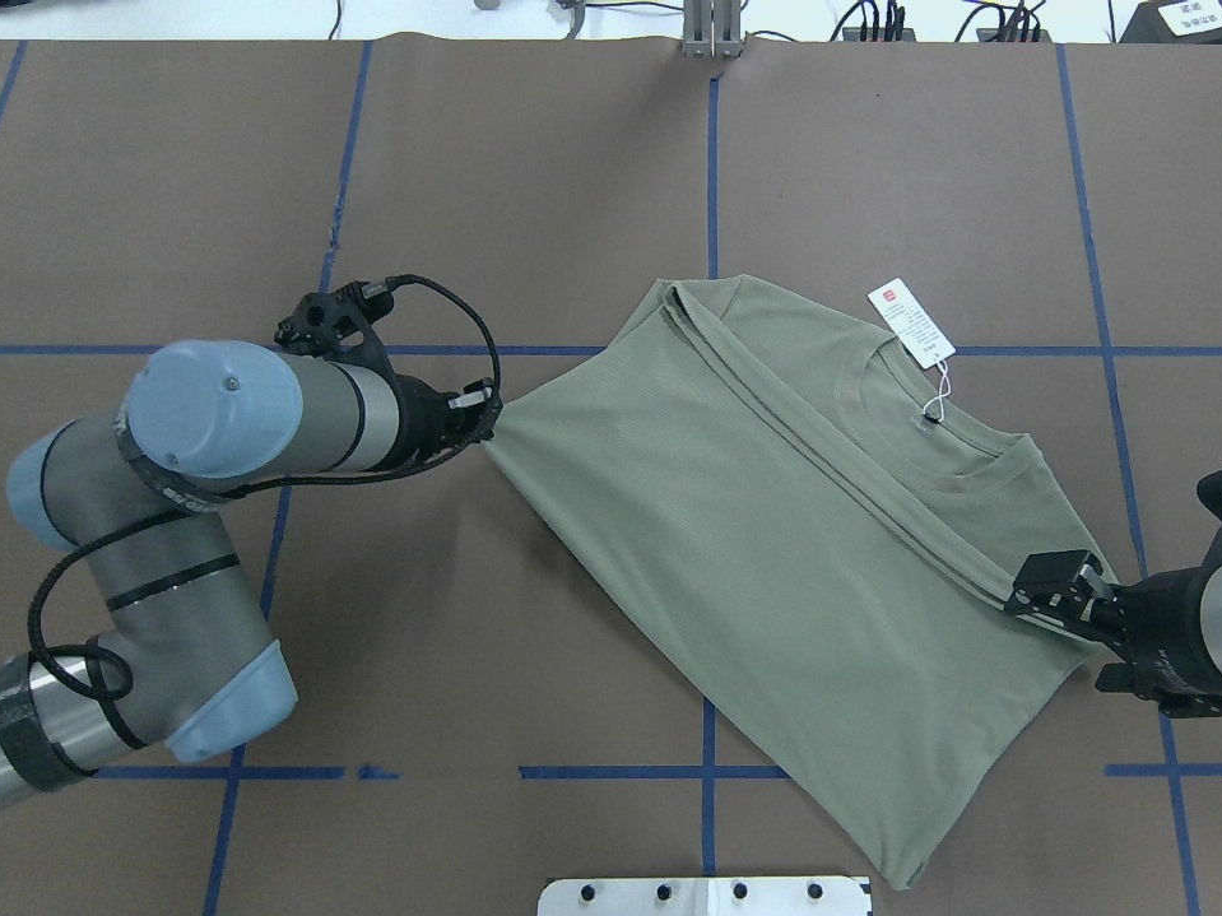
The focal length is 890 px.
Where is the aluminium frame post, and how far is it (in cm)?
(711, 28), 99.1 cm
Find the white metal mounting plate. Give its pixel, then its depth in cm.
(779, 896), 70.8 cm
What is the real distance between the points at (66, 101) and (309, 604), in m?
0.675
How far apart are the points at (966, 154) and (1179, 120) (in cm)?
25.1
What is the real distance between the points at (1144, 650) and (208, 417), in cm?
54.5
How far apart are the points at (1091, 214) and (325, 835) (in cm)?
95.3
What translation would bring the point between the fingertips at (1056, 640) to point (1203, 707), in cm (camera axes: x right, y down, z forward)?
6.6, 2.7, -8.2
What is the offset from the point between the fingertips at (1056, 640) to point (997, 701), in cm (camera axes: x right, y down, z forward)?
-1.8, 7.1, 9.2
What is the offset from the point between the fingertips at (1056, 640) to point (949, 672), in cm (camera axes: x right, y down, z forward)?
-5.5, 4.9, 10.4
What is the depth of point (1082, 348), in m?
0.901
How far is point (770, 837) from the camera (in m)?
0.739
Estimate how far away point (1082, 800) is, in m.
0.754
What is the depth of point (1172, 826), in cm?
74.4
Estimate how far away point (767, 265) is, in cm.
93.6
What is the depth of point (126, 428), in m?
0.508
